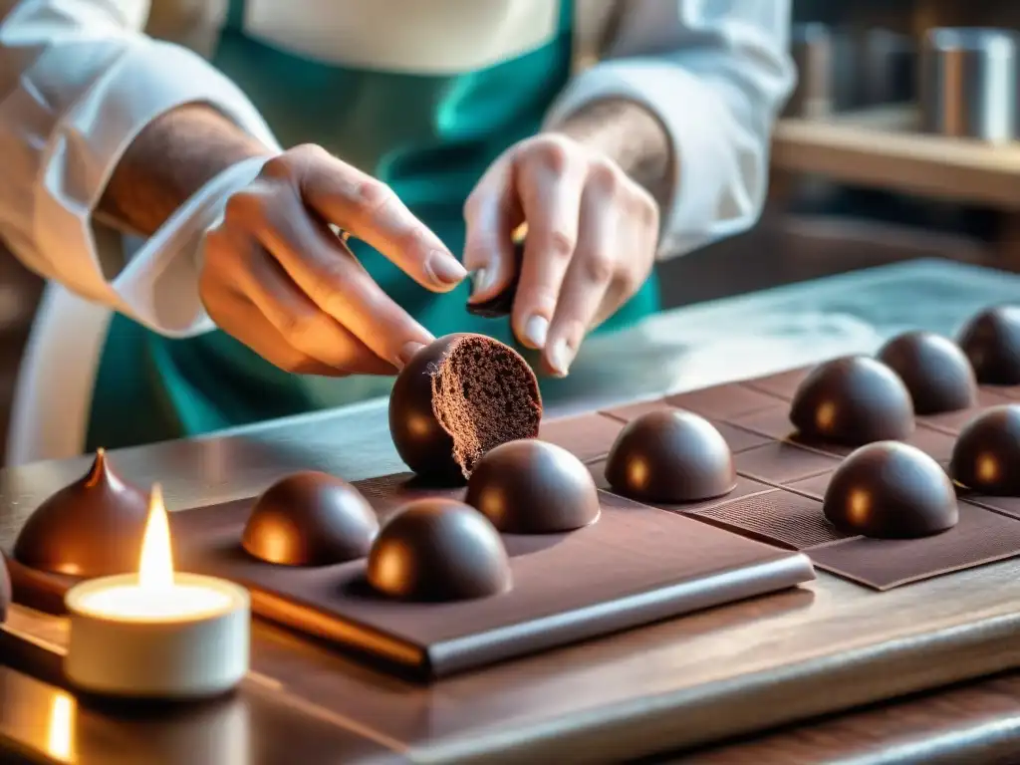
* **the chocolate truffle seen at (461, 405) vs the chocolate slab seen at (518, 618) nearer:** The chocolate slab
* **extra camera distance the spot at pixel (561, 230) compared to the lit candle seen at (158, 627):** 0.235 m
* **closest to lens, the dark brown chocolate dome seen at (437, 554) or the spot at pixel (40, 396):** The dark brown chocolate dome seen at (437, 554)
